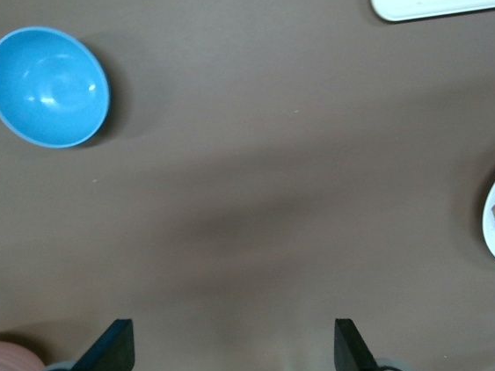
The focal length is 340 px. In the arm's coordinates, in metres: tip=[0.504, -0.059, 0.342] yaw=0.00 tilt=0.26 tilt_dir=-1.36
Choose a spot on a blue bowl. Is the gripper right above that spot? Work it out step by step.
Blue bowl: pixel (46, 83)
Spot straight below the gripper: (235, 158)
Error right in the image ≈ -0.238 m
Error up in the image ≈ 0.110 m
Image right, in the arm's axes = (cos(yaw), sin(yaw)) = (cos(0.00), sin(0.00)) = (1.000, 0.000)
Image up, in the arm's axes = (-sin(yaw), cos(yaw)) = (0.000, 1.000)
Move = error right * image right + error up * image up = -0.238 * (1.000, 0.000) + 0.110 * (0.000, 1.000) = (-0.238, 0.110) m
Target = tip + move = (0.504, -0.059) + (-0.238, 0.110) = (0.266, 0.051) m
Length of the move = sqrt((-0.238)^2 + 0.110^2) = 0.262 m
Lined up (within 0.02 m)? 0.262 >= 0.02, so no
